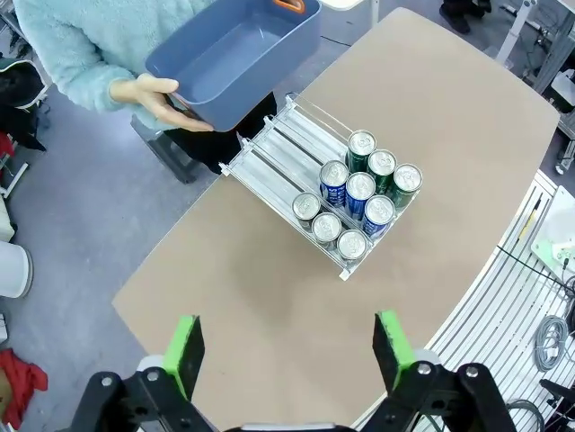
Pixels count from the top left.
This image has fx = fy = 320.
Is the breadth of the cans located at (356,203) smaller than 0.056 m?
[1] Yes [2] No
1
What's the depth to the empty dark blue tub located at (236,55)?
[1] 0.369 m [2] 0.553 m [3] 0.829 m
2
